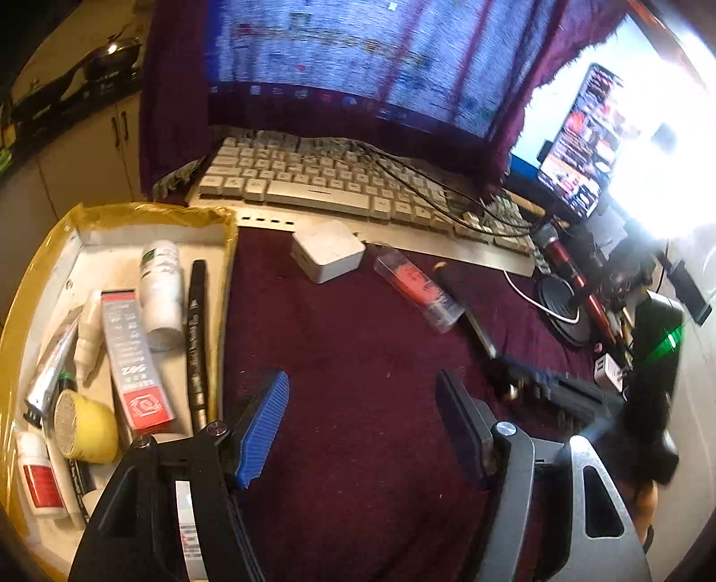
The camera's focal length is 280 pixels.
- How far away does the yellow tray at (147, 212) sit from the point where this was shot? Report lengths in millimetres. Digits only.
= 169
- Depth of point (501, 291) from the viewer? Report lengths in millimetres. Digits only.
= 282
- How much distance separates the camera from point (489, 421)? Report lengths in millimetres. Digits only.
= 75
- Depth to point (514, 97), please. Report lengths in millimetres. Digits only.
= 198
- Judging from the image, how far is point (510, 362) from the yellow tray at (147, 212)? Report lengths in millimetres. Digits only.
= 320
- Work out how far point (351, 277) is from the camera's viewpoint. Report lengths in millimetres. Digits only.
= 233
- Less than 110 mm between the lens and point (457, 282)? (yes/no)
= No.
